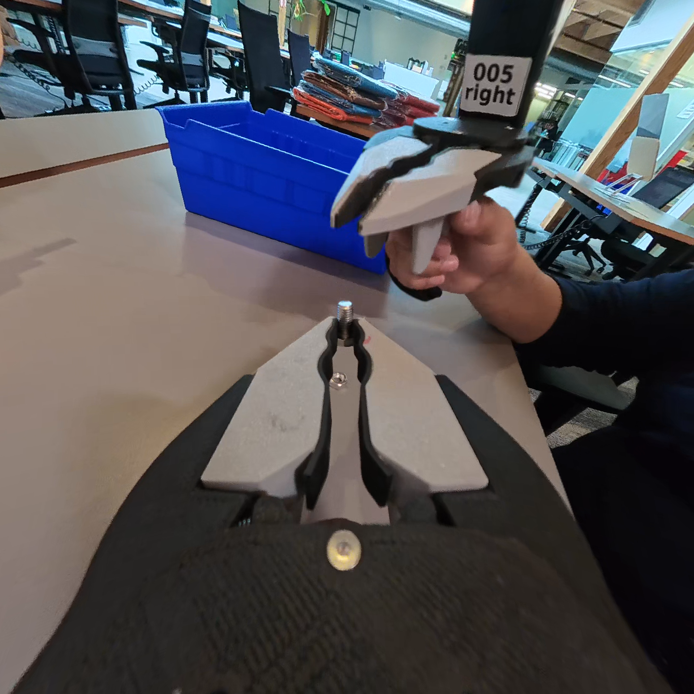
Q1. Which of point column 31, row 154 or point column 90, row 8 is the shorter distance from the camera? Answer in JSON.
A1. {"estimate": "point column 31, row 154"}

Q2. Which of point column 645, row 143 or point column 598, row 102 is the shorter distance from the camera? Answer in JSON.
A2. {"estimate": "point column 645, row 143"}

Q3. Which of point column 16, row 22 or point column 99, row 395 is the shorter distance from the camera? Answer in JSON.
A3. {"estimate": "point column 99, row 395"}

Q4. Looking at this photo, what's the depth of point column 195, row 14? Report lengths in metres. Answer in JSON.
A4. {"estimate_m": 2.58}

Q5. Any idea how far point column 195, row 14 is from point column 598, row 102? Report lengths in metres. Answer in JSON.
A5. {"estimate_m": 5.74}

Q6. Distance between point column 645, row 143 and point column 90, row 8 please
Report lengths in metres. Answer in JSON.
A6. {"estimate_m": 3.65}

